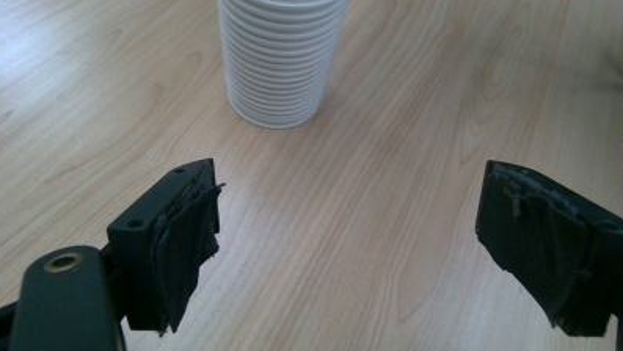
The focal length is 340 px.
- which is deeper point (x=225, y=2) or point (x=36, y=5)
= point (x=36, y=5)
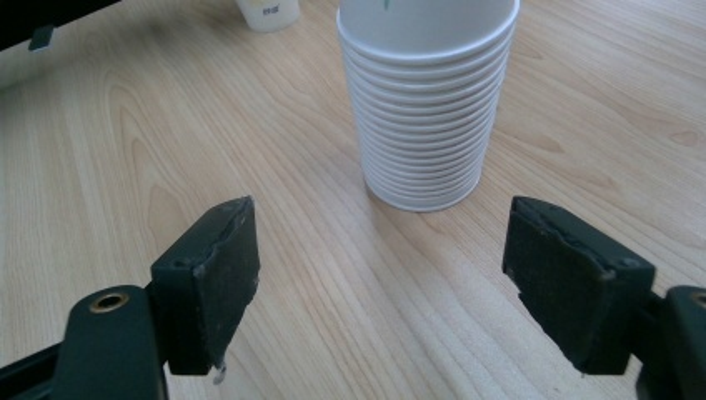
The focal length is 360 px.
- which is deeper point (x=180, y=20) or point (x=415, y=242)
= point (x=180, y=20)
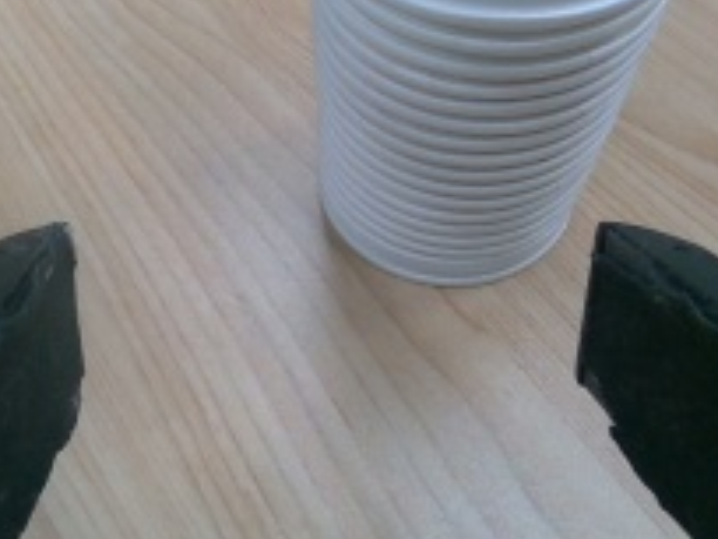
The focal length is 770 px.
- which is deeper point (x=688, y=368) or point (x=346, y=241)
= point (x=346, y=241)
